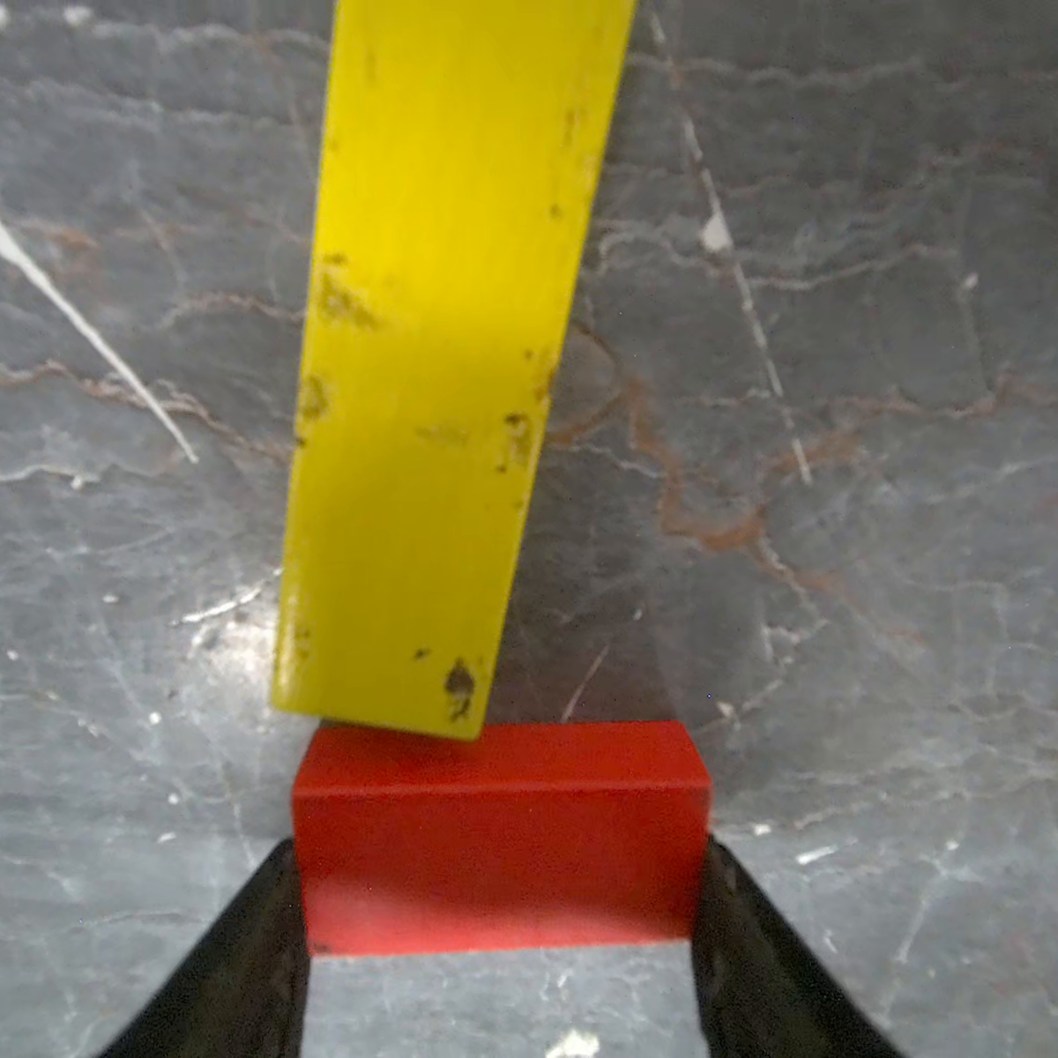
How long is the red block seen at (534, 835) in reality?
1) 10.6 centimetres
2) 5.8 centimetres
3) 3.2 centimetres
2
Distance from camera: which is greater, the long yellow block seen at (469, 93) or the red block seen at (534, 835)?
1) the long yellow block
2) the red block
2
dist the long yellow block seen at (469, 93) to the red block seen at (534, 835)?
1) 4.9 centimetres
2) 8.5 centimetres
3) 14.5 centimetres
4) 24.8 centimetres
2
